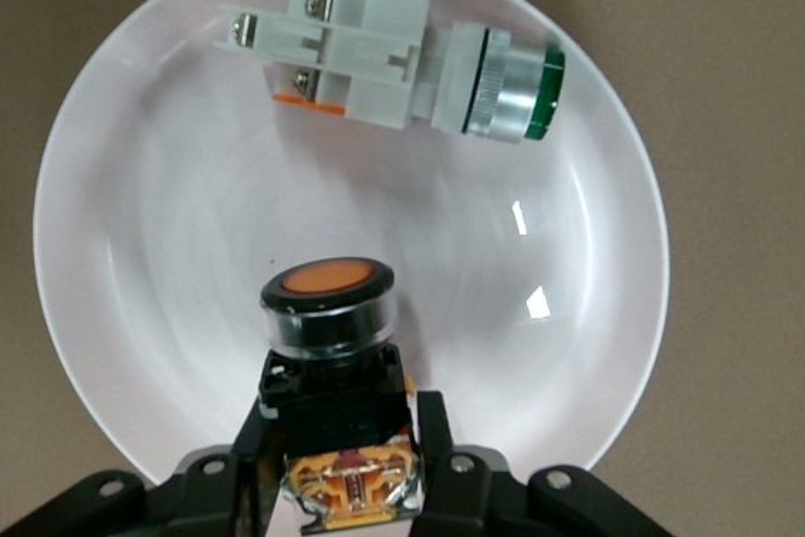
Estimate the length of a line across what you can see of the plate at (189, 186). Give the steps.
True size ≈ 17.9 cm
Edge pixels: (34, 211), (662, 209)
Apparent size = √((662 - 34)² + (211 - 209)²) = 628 px
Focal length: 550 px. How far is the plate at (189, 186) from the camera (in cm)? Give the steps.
Distance from the camera = focal length × true size / apparent size = 550 × 17.9 / 628 = 15.7 cm
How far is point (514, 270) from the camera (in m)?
0.166
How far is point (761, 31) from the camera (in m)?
0.147
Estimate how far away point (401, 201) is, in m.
0.167
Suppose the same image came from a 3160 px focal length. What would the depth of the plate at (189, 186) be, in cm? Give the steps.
Distance from the camera = focal length × true size / apparent size = 3160 × 17.9 / 628 = 90.1 cm
